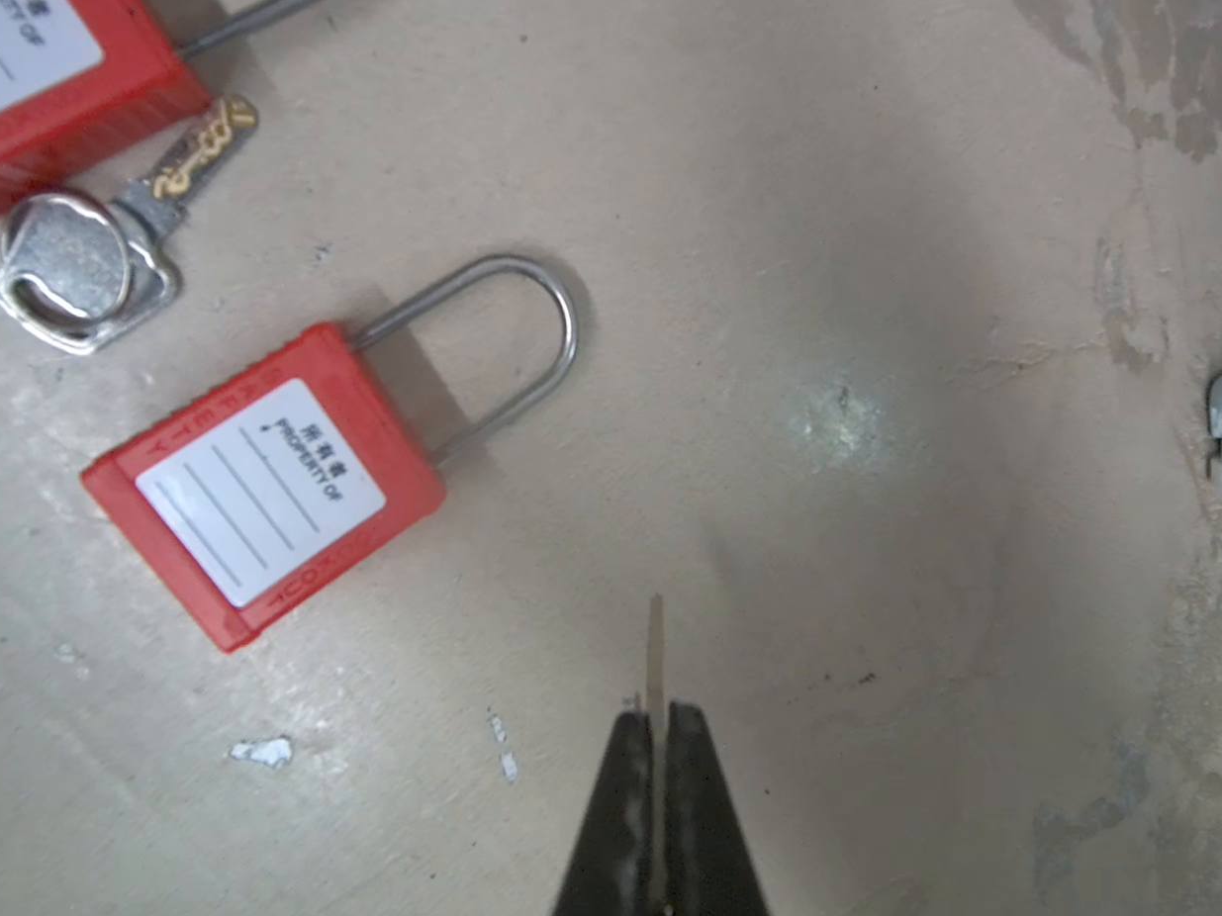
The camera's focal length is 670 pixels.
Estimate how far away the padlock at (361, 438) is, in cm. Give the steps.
Actual size ≈ 3.7 cm
Edges: (292, 341), (419, 519)
Size in pixels = √((419 - 292)² + (519 - 341)²) = 219 px
Distance from the camera = focal length · actual size / size in pixels = 670 · 3.7 / 219 = 11.3 cm
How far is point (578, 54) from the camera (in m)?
0.148
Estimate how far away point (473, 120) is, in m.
0.142
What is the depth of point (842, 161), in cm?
17.2
